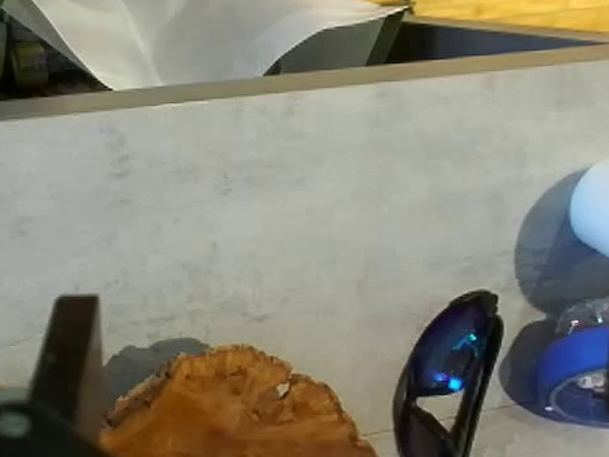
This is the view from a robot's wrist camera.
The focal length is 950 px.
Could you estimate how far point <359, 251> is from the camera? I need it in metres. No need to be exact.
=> 0.57 meters
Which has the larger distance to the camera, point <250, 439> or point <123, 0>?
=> point <123, 0>
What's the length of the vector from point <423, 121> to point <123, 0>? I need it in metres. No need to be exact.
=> 0.56 meters
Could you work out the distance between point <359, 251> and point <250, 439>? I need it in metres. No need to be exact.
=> 0.13 meters
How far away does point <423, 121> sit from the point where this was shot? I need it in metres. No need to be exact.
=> 0.56 meters
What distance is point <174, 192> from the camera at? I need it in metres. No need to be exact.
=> 0.51 meters
